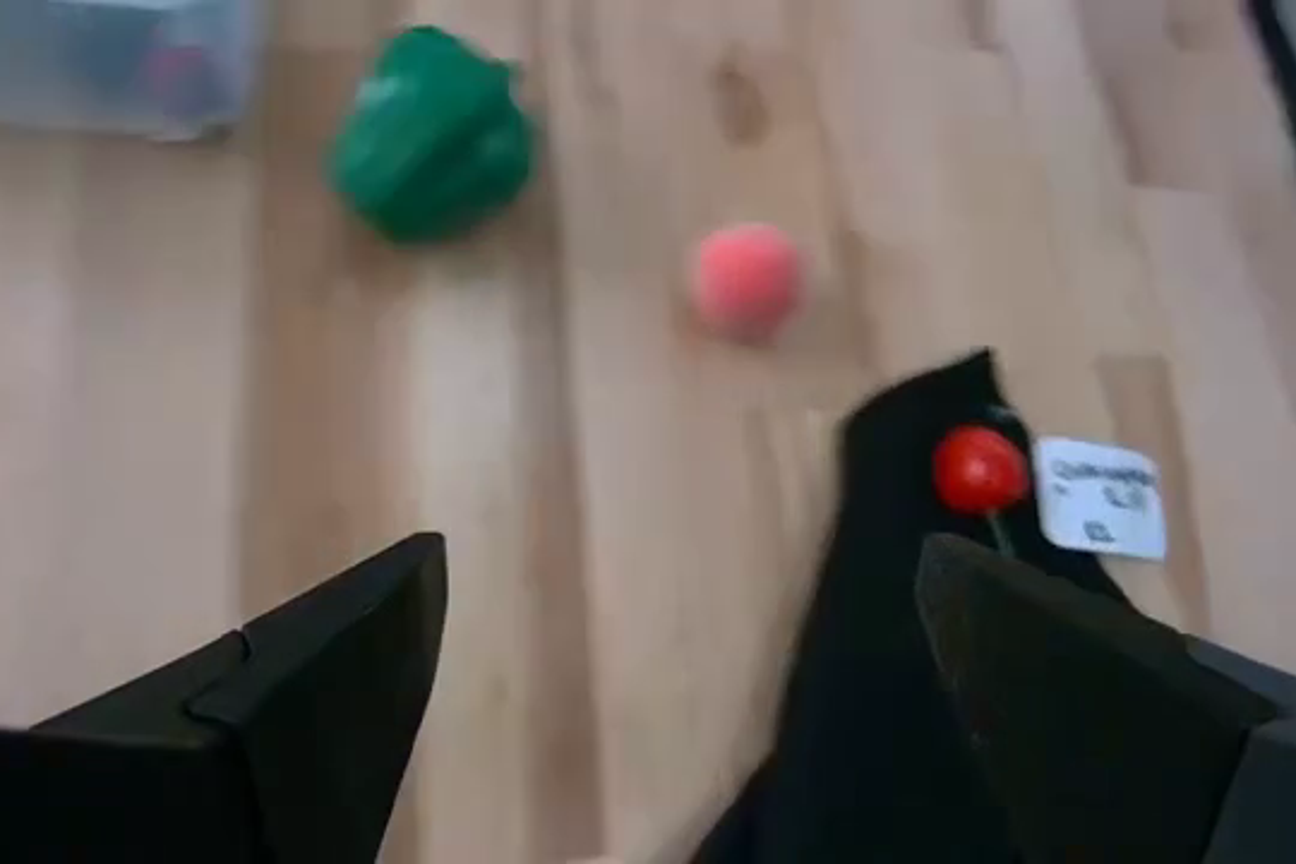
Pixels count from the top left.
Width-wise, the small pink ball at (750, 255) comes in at 30 mm.
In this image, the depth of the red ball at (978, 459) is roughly 220 mm.
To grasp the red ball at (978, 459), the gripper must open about 26 mm.
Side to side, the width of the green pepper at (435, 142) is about 45 mm.
